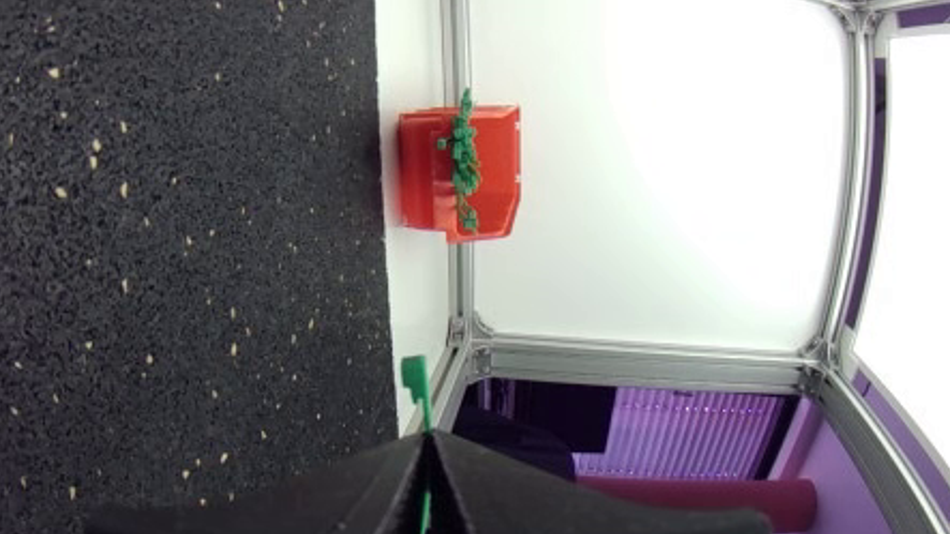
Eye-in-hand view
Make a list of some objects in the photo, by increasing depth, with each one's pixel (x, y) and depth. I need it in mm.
1. red plastic bin: [425, 170]; 517 mm
2. red cylinder: [790, 505]; 1932 mm

